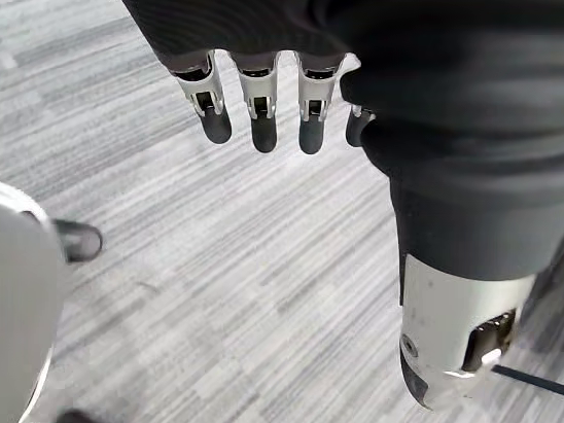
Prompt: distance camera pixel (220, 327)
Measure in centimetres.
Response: 56.3 centimetres

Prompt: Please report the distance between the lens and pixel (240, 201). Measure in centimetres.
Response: 60.7 centimetres

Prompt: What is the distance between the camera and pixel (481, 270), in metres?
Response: 0.066 metres

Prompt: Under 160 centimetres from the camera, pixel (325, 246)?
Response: yep

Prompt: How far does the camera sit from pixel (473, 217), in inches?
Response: 2.4 inches

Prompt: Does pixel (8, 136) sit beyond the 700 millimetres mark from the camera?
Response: nope

